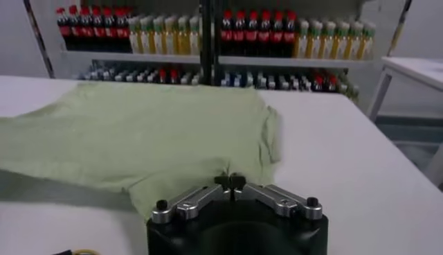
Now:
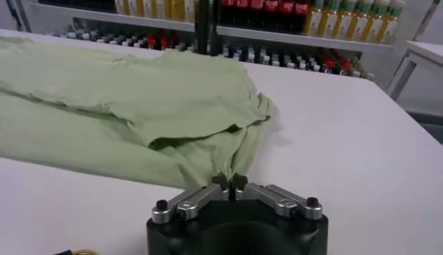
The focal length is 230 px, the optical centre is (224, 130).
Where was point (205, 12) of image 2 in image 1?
[207, 47]
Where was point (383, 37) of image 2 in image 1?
[363, 55]
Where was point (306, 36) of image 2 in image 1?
[296, 59]
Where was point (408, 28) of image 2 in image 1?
[381, 46]
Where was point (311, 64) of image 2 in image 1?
[303, 81]
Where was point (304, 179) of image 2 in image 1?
[292, 165]
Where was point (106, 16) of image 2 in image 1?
[123, 57]
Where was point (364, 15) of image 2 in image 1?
[343, 38]
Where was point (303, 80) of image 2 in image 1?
[291, 100]
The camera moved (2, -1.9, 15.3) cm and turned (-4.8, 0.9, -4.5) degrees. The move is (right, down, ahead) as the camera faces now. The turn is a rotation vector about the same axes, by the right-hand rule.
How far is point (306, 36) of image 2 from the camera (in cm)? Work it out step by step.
In image 1: (296, 59)
Lens distortion: small
With the camera's turn undone = (296, 59) rotated by (4.8, -0.9, 4.5) degrees = (300, 44)
Shift in y = 44 − 36 = 8 px, too small to triangulate
Estimated depth ≈ 113.6 cm
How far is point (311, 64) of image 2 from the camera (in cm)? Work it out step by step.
In image 1: (303, 81)
Lens distortion: small
With the camera's turn undone = (303, 81) rotated by (4.8, -0.9, 4.5) degrees = (305, 67)
Shift in x = 305 − 311 = -6 px, too small to triangulate
Estimated depth ≈ 127.1 cm
